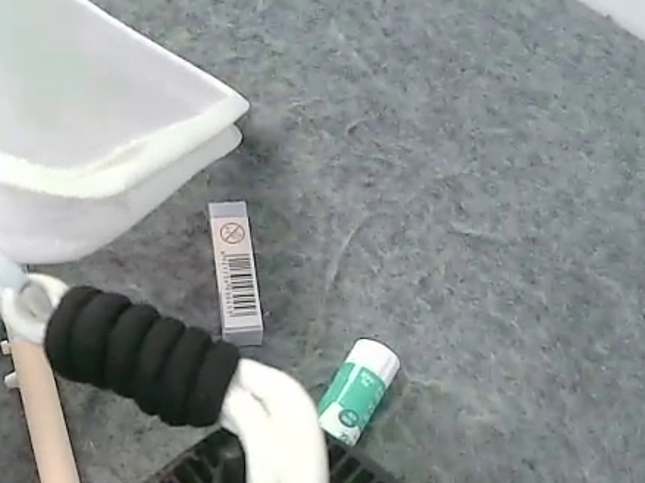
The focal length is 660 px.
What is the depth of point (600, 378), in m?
0.294
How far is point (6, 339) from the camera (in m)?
0.257
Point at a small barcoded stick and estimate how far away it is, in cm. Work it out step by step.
Location: (234, 269)
Edge pixels: (216, 276), (255, 272)
Size in the image = √((255 - 216)² + (276 - 272)²) = 39 px
Real size ≈ 1.7 cm
Distance from the camera = focal length × real size / size in the image = 660 × 1.7 / 39 = 28.8 cm
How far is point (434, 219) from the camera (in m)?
0.315
